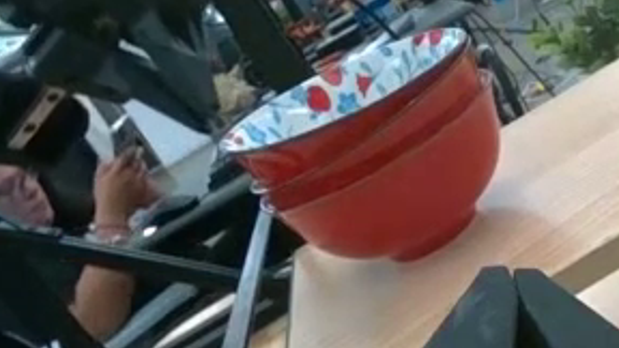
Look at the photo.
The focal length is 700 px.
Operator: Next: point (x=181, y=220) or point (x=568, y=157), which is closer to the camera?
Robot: point (x=568, y=157)
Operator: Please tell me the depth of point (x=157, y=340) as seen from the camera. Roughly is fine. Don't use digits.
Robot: eighty-eight centimetres
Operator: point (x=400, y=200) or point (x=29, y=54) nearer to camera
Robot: point (x=400, y=200)
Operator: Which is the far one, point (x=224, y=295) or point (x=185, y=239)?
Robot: point (x=185, y=239)
